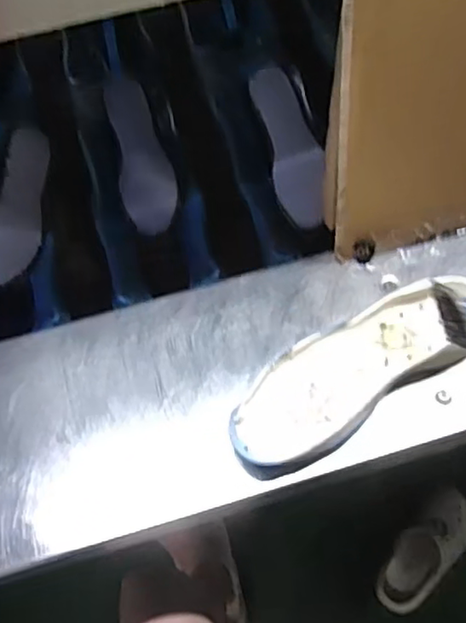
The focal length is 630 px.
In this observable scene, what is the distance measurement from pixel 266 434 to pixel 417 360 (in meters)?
0.17

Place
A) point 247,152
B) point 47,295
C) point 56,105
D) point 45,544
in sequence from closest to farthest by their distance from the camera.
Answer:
point 45,544
point 47,295
point 247,152
point 56,105

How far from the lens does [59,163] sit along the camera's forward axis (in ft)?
3.01

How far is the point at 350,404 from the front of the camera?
23.07 inches

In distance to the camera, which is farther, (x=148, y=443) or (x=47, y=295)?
(x=47, y=295)

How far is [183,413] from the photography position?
619 millimetres

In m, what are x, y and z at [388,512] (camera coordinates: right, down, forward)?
(0.294, 0.380, 1.165)

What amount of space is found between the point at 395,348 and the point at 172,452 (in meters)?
0.24

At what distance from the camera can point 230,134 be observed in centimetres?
88.4

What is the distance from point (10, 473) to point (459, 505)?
0.91m

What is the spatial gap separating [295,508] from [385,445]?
0.62 meters

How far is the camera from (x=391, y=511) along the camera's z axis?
1.16 meters

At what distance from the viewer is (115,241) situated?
0.80 meters

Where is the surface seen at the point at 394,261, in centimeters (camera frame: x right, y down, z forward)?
(18.1, -5.5, 69.7)

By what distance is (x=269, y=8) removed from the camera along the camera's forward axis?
103.3 cm

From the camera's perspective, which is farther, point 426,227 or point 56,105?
point 56,105

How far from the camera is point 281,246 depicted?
776 mm

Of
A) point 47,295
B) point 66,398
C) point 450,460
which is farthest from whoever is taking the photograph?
point 450,460

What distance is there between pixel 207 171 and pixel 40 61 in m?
0.35

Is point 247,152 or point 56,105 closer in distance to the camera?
point 247,152

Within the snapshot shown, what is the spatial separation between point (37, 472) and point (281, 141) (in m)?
0.50

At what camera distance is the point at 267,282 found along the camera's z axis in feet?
2.28

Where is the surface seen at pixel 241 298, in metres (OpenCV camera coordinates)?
(0.010, -0.014, 0.686)
